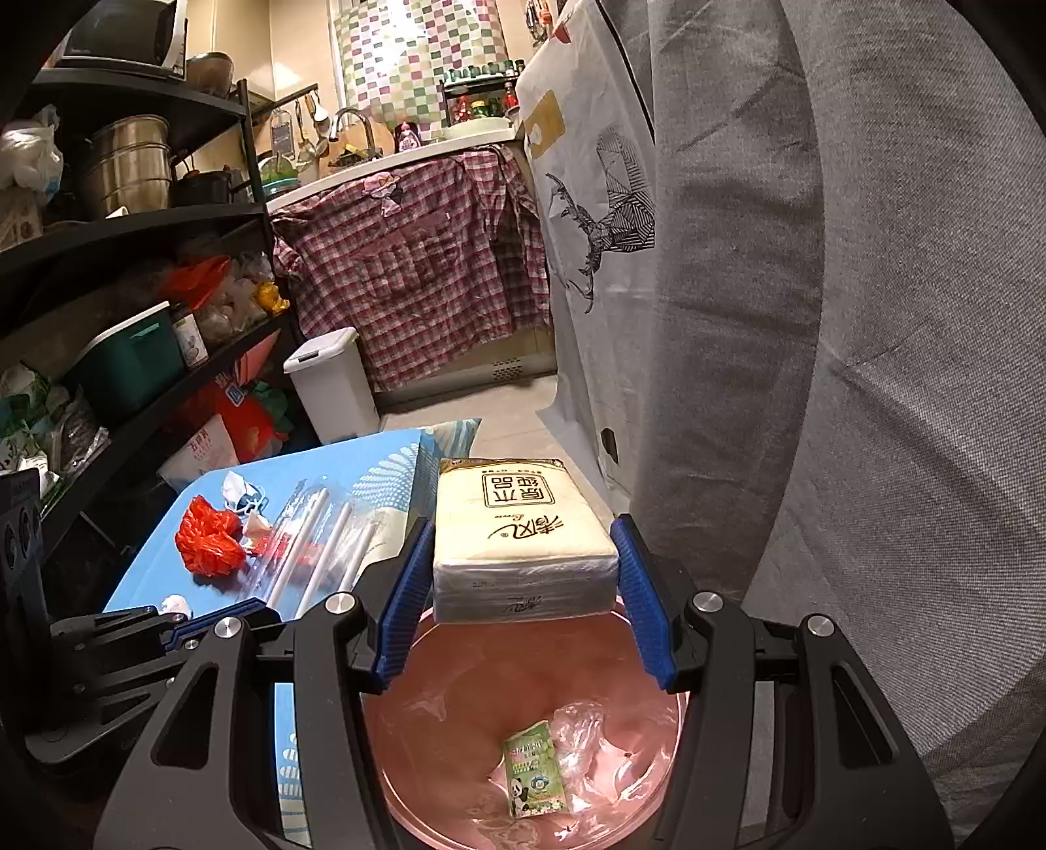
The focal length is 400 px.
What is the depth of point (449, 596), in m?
0.10
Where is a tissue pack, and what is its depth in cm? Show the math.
Position in the image: (523, 535)
Opposite edges: (435, 541), (611, 541)
Apparent size = 611 - 435 = 176 px
Physical size ≈ 5.0 cm
Depth = focal length × physical size / apparent size = 400 × 5.0 / 176 = 11.4 cm
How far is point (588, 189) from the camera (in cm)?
35.6
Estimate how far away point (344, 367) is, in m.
1.03
